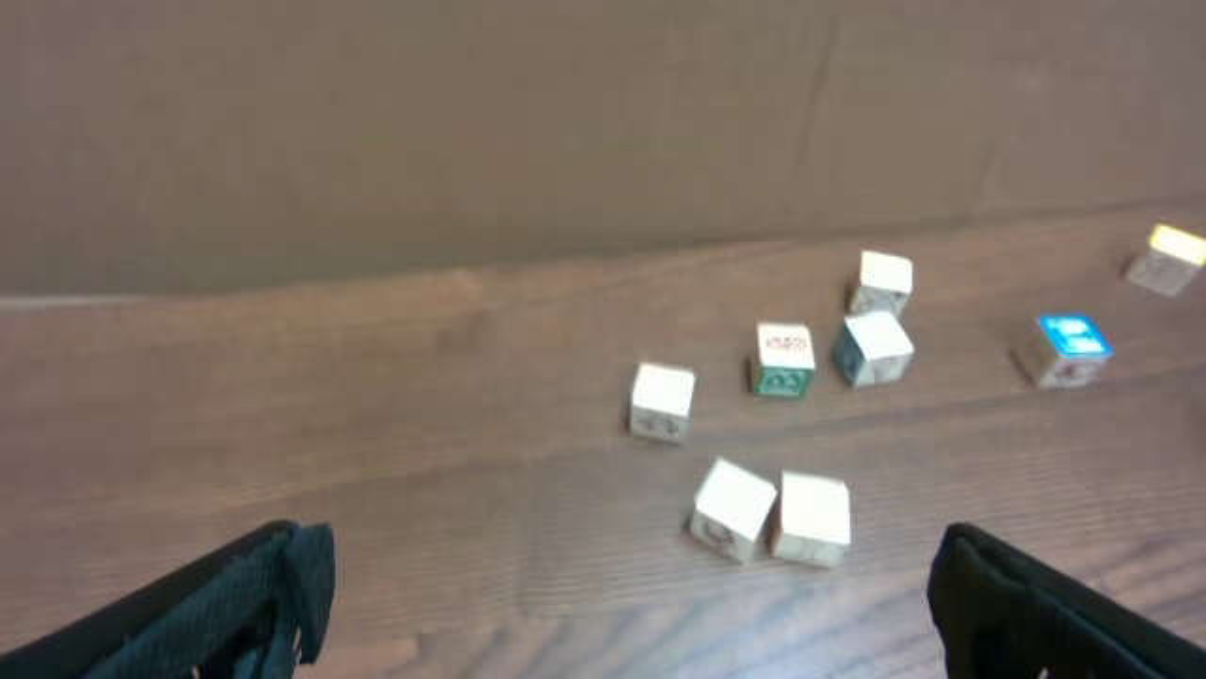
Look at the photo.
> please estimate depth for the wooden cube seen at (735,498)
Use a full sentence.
In this image, the depth of the wooden cube seen at (735,498) is roughly 29.1 centimetres.
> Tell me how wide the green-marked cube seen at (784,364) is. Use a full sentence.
From the image, the width of the green-marked cube seen at (784,364) is estimated at 3.2 centimetres.
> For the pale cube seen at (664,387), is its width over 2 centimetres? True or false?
true
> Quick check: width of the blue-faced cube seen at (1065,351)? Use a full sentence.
The true width of the blue-faced cube seen at (1065,351) is 4.6 centimetres.
